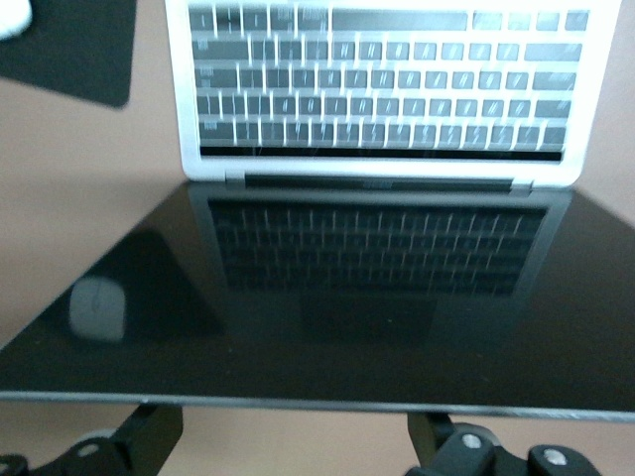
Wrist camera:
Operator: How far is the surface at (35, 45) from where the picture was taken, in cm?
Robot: 28.2 cm
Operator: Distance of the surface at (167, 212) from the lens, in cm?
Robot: 25.2 cm
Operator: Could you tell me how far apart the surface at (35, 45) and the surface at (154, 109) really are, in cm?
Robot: 9.5 cm
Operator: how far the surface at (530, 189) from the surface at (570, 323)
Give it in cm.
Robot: 16.2 cm
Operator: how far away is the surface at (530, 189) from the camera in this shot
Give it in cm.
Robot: 28.9 cm
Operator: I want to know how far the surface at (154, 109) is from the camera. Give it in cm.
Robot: 29.3 cm
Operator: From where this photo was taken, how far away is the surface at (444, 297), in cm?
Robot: 17.2 cm
